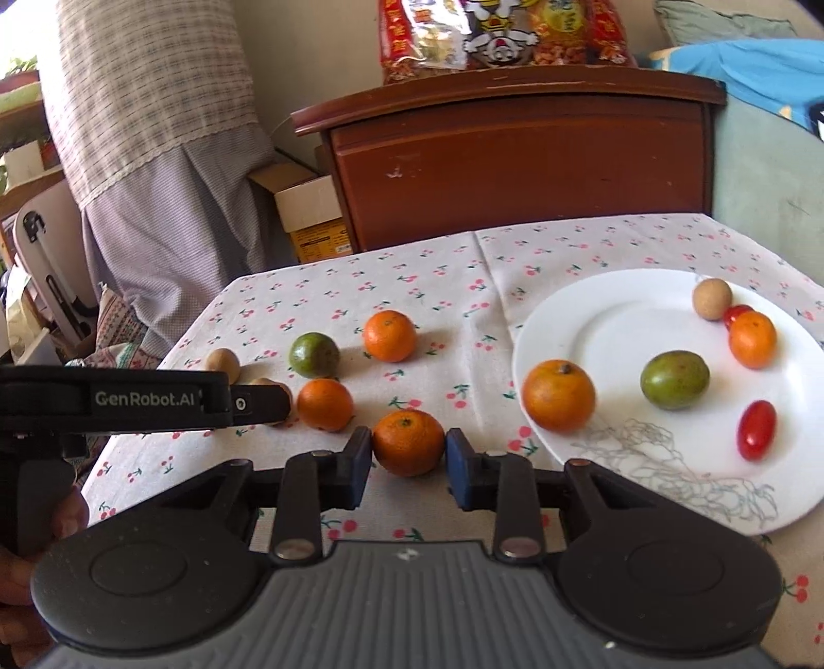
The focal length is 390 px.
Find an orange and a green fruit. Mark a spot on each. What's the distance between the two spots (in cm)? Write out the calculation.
Orange: at (407, 440), depth ≈ 13.3 cm
Green fruit: at (676, 377), depth ≈ 14.3 cm
Offset across the image ≈ 12.3 cm
Depth offset = 14.3 - 13.3 = 1.0 cm
Distance = √(offset across the image² + depth offset²) = √(12.3² + 1.0²) = 12.3 cm
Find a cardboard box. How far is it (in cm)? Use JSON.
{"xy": [313, 224], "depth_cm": 55.8}
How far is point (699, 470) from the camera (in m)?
0.120
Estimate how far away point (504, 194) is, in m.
0.380
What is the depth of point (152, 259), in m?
0.493
